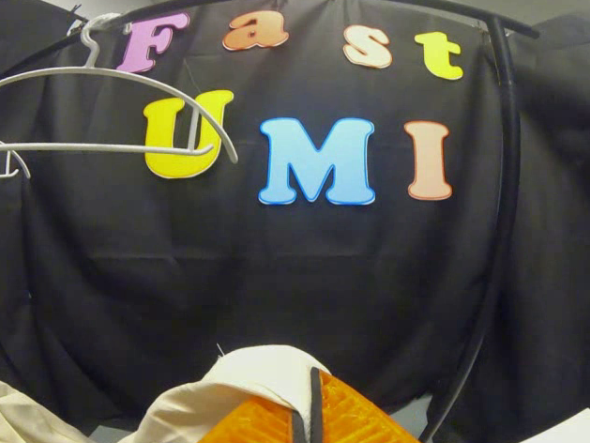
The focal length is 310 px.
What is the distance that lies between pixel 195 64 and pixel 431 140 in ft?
2.807

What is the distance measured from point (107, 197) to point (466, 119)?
4.177ft

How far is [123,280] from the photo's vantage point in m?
0.833

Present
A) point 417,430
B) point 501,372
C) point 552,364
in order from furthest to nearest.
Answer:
point 417,430 → point 501,372 → point 552,364

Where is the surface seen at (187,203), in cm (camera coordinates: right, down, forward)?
(-32.1, -6.5, 85.6)

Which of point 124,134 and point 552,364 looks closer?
point 552,364

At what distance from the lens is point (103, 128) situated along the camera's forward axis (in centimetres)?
83.3

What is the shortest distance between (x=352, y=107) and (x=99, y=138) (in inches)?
33.44

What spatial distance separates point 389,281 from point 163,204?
2.518 ft

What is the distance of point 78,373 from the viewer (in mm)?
797

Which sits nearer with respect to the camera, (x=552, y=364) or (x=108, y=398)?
(x=552, y=364)

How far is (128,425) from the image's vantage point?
0.829 m

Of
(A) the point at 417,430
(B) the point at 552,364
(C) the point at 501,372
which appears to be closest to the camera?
(B) the point at 552,364

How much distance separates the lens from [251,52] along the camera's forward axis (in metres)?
0.876

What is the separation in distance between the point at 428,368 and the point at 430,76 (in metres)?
1.317

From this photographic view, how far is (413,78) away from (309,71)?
0.378 meters

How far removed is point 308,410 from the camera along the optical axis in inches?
3.76

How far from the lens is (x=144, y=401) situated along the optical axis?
865 millimetres

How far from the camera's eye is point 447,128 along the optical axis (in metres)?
0.930

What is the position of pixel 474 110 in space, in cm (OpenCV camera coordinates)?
(65.9, -49.1, 91.5)

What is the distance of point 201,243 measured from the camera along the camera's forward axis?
0.861 meters

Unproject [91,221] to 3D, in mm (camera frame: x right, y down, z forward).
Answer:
(-662, -13, 819)

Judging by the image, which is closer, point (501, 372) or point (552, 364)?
point (552, 364)
